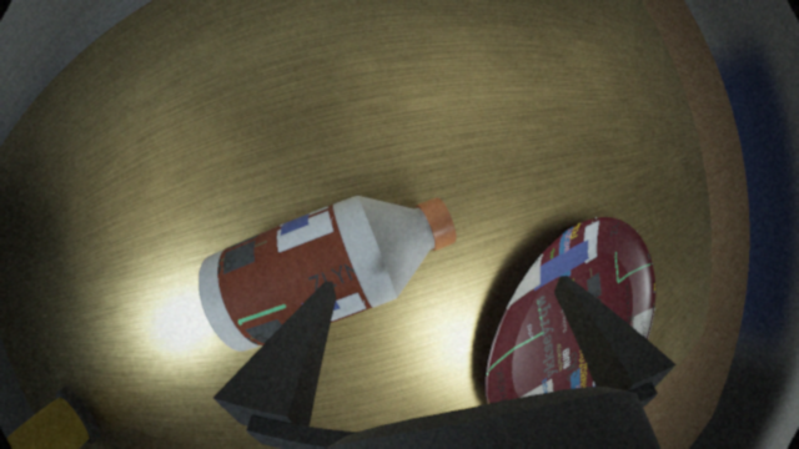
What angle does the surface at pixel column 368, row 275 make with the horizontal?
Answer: 14 degrees
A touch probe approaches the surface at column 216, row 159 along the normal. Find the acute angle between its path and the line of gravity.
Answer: 0 degrees
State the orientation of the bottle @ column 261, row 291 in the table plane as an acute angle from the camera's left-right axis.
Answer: 21 degrees
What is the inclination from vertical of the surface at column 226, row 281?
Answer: 64 degrees
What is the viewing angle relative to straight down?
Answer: 9 degrees
